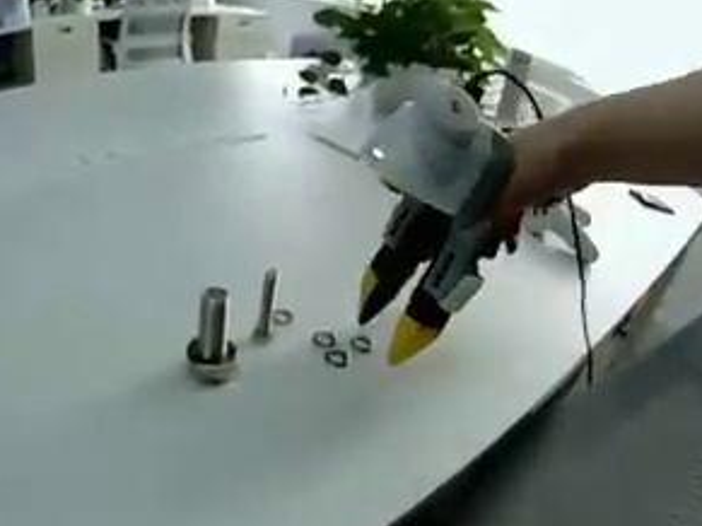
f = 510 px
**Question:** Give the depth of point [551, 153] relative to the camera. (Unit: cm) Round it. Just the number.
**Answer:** 32

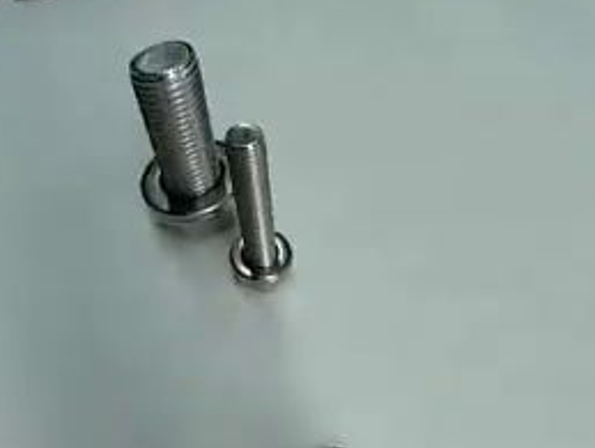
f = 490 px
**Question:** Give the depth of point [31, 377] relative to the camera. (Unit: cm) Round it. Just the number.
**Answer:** 14

